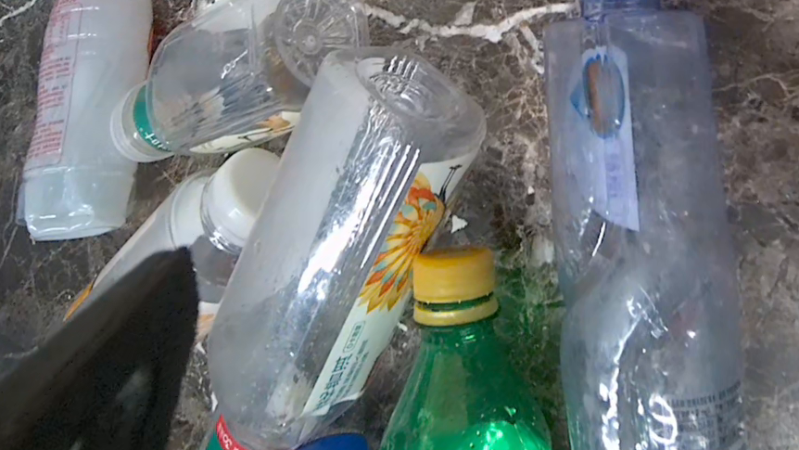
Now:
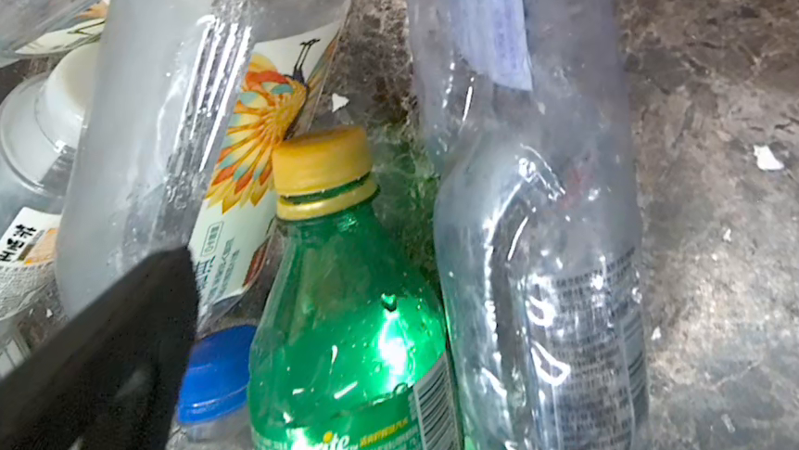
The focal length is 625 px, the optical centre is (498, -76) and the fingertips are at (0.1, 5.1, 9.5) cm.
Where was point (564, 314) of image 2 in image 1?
[683, 433]
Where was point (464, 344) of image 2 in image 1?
out of view
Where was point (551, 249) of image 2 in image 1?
[672, 370]
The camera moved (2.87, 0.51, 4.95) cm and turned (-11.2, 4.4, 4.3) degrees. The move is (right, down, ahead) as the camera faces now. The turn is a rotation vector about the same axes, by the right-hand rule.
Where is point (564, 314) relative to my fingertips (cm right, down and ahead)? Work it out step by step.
Match in image 1: (683, 433)
Lens distortion: small
With the camera's turn undone = (683, 433) rotated by (11.2, -4.4, -4.3) degrees = (641, 238)
Disparity in x = 641 − 564 = 77 px
Pixels from centre = 641 − 498 = 143 px
Depth = (focal length × move right − pixels from centre × move ahead) ÷ disparity = (625 × 2.87 − 143 × 4.95) ÷ 77 = (1793.75 − 707.85) ÷ 77 = 1085.9 ÷ 77 = 14.1 cm
Right of the camera ≈ 1.5 cm
Down from the camera ≈ 8.2 cm
From the fingertips = (right, down, depth) − fingertips = (1.5, 8.2, 14.1) − (0.1, 5.1, 9.5) = (1.4, 3.1, 4.6) cm
Would the fingertips close on that exact spot? no
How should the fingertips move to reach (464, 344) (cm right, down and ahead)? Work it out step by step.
Match in image 1: out of view, so can't triangulate
Estimated depth ≈ 15.8 cm
Right of the camera ≈ -0.9 cm
Down from the camera ≈ 9.9 cm
From the fingertips = (right, down, depth) − fingertips = (-0.9, 9.9, 15.8) − (0.1, 5.1, 9.5) = (-1.0, 4.8, 6.3) cm
Would the fingertips close on that exact spot? no
